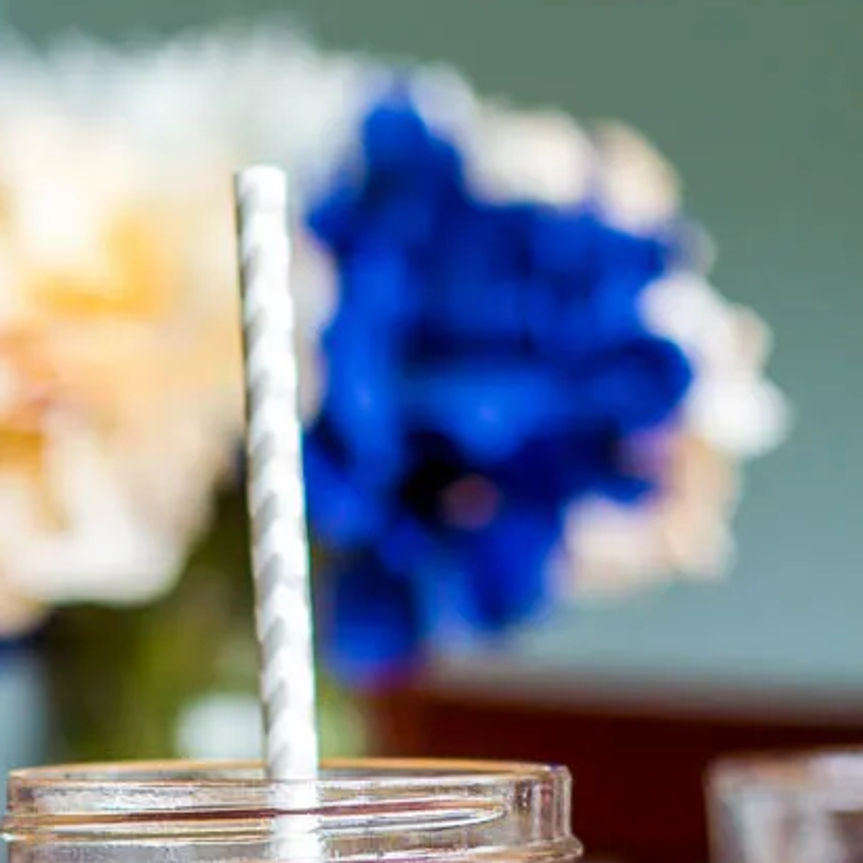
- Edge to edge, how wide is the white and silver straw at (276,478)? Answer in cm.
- 0.7 centimetres
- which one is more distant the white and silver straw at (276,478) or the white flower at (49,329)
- the white flower
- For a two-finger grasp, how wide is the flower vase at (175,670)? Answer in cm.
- 5.4 centimetres
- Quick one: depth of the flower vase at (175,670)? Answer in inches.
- 36.1 inches
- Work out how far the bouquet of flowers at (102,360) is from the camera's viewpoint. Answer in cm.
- 89.7 centimetres
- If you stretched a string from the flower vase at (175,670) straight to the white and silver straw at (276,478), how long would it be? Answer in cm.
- 32.2 centimetres
